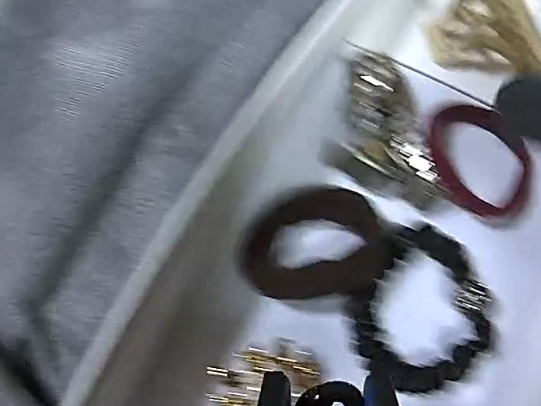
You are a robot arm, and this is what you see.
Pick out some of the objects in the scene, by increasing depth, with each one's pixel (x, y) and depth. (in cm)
1. black beaded bracelet: [472, 298]; 16.8 cm
2. dark brown hair tie: [349, 210]; 17.2 cm
3. dark red hair tie: [487, 119]; 19.6 cm

